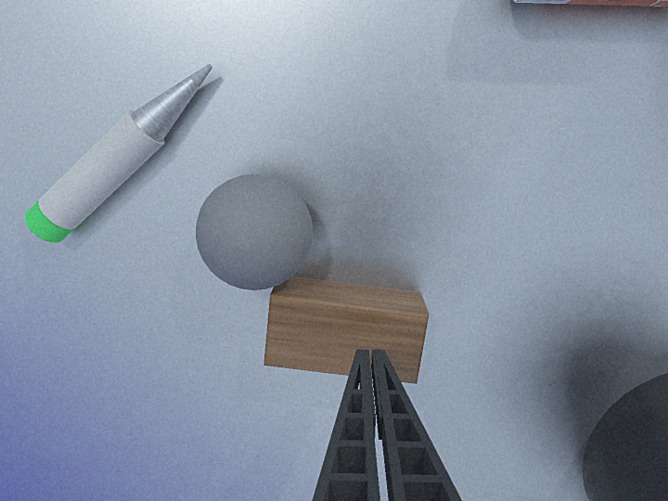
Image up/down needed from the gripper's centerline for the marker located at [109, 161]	Up
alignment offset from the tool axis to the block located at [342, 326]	Left by 0.9 centimeters, then up by 0.4 centimeters
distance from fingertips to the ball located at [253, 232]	5.5 centimeters
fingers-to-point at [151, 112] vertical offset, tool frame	Up by 7.6 centimeters
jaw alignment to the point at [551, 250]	Right by 7.1 centimeters, then up by 2.5 centimeters
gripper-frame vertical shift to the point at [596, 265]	Up by 1.9 centimeters
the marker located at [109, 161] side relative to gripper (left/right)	Left
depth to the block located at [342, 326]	18.5 centimeters
